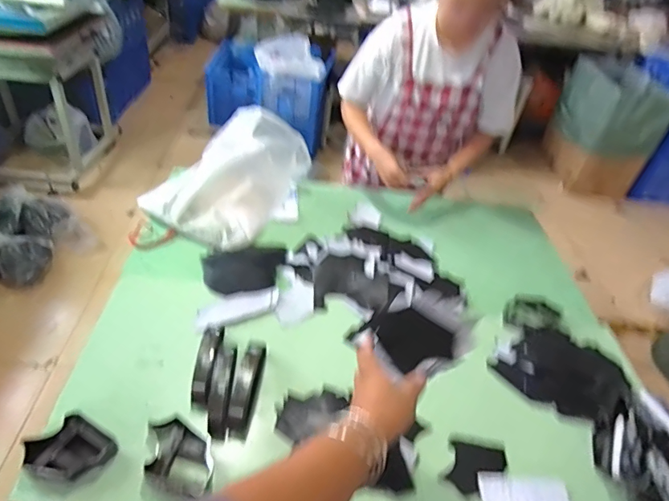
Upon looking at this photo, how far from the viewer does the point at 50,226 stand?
2030 mm

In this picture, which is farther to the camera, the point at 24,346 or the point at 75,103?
the point at 75,103

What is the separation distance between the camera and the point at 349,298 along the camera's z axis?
111.1cm

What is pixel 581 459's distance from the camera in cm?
89.6

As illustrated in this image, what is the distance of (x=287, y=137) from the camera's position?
4.410 feet

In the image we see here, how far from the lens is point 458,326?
71.4 cm

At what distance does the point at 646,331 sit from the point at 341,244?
175.6 centimetres

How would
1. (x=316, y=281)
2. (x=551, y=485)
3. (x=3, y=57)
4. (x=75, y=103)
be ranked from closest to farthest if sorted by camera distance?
(x=551, y=485) → (x=316, y=281) → (x=3, y=57) → (x=75, y=103)

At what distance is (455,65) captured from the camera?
4.171ft

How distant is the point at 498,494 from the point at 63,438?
742mm

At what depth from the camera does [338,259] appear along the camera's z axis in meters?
1.18

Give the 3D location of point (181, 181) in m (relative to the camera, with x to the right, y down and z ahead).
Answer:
(-0.431, -0.192, 1.233)

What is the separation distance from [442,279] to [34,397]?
56.17 inches

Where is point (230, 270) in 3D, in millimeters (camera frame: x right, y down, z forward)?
(-265, 50, 1118)

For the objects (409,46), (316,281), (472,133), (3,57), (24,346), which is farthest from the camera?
(3,57)

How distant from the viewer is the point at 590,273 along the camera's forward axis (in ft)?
8.08

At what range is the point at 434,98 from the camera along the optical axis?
1.31 metres

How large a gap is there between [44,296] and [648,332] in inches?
106.38

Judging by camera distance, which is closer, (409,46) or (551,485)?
(551,485)

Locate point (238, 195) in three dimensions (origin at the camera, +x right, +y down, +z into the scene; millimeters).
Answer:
(-267, -150, 1221)

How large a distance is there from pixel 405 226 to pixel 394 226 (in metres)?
0.03

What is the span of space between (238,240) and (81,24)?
1619 mm

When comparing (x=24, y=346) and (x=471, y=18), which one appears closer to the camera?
(x=471, y=18)
